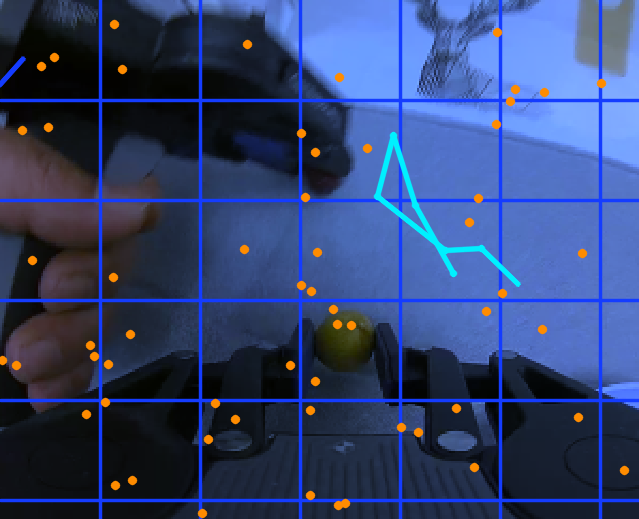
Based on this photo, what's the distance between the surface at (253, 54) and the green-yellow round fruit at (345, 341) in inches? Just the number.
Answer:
3.8
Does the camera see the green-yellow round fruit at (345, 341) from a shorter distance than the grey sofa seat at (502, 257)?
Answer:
yes
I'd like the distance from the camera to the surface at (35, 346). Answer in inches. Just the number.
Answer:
3.6
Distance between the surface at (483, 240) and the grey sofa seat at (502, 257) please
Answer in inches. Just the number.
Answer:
0.6
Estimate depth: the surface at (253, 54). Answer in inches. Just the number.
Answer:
3.7
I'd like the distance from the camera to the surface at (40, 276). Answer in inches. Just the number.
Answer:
3.7
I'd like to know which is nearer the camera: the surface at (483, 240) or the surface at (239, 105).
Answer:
surface at (239, 105)
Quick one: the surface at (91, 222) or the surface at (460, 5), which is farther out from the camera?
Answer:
surface at (460, 5)
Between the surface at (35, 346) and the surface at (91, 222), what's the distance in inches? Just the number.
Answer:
1.7
